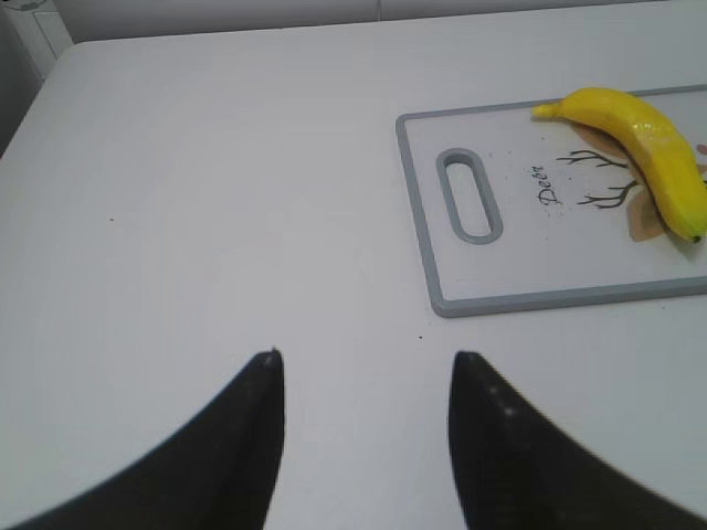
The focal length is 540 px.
Q1. Tell me the distance from the camera to the board located at x=443, y=266.
A1. Approximately 0.410 meters.

Q2. Work out which of pixel x=306, y=241 and pixel x=363, y=70 is closer to the camera.
A2. Pixel x=306, y=241.

Q3. Which would the camera see as farther away: pixel x=421, y=170 or pixel x=658, y=501?
A3. Pixel x=421, y=170.

Q4. Please estimate how far pixel x=155, y=393 lies from the board located at x=443, y=266.
A4. Approximately 0.222 meters.

Q5. What distance is pixel x=357, y=498 from the camera at?
A5. Approximately 0.317 meters.

Q6. Between pixel x=363, y=70 and pixel x=658, y=501, how far is it?
A6. Approximately 0.569 meters.

Q7. Please report the distance between the lens and pixel x=155, y=393.
A7. Approximately 0.367 meters.

Q8. Find out if pixel x=649, y=181 is farther than 0.8 meters from the camera
A8. No.

